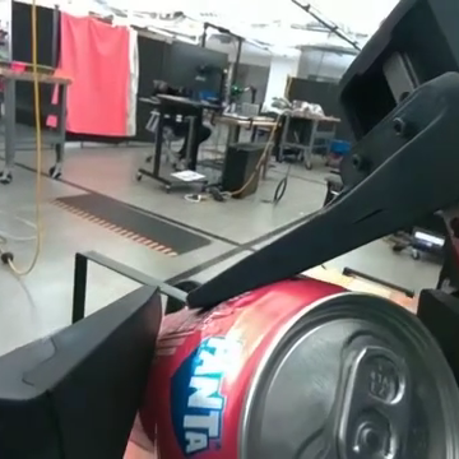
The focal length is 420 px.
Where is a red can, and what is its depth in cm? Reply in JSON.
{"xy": [302, 374], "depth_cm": 6.9}
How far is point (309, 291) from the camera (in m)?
0.085
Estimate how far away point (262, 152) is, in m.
4.472
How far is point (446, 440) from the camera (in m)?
0.081
